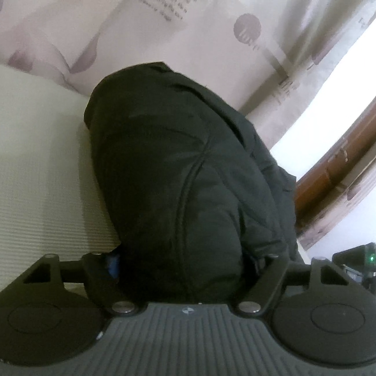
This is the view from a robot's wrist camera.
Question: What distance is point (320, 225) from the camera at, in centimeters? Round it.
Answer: ~124 centimeters

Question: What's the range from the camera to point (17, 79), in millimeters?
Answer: ~242 millimeters

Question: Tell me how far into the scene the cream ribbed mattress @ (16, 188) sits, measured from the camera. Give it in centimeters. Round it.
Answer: ~15 centimeters

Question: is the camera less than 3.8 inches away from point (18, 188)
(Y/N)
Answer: N

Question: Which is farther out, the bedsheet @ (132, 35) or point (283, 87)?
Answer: Point (283, 87)

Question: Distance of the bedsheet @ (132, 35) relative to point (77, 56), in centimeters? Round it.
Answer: ~12 centimeters

